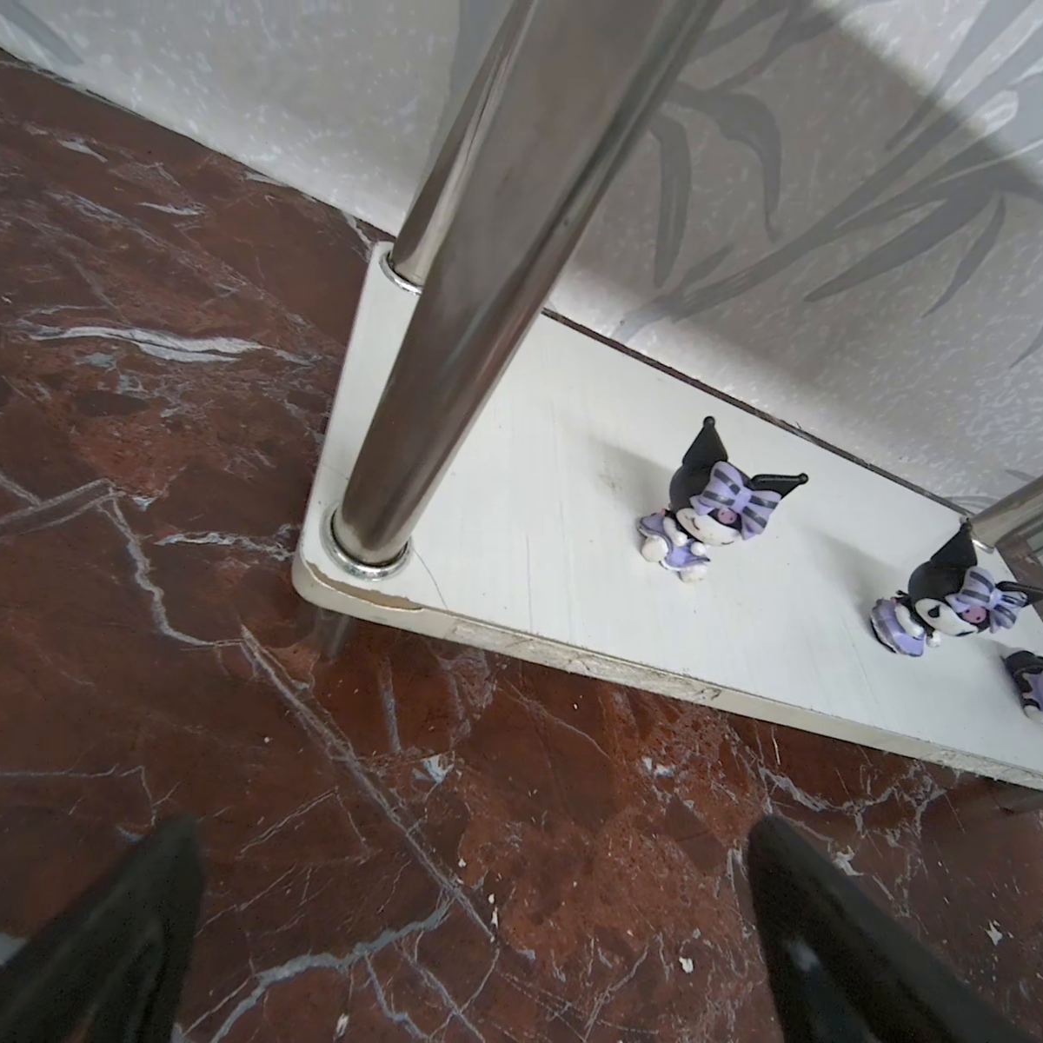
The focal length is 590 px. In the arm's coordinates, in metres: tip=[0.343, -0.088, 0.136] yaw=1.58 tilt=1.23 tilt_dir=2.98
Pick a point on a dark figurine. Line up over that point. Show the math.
Dark figurine: at (719, 508)
Spot straight below the gripper: (295, 961)
Offset right in the picture ≈ 0.114 m
Offset up in the picture ≈ 0.130 m
Picture right, in the arm's axes = (cos(yaw), sin(yaw)) = (cos(1.58), sin(1.58)) = (-0.009, 1.000)
Picture up, in the arm's axes = (-sin(yaw), cos(yaw)) = (-1.000, -0.009)
Move = offset right × picture right + offset up × picture up = 0.114 × (-0.009, 1.000) + 0.130 × (-1.000, -0.009) = (-0.131, 0.113) m
Target = tip + move = (0.343, -0.088) + (-0.131, 0.113) = (0.212, 0.025) m
Length of the move = √((-0.131)² + 0.113²) = 0.173 m
Lined up before the move (within 0.02 m)? 0.173 ≥ 0.02, so no
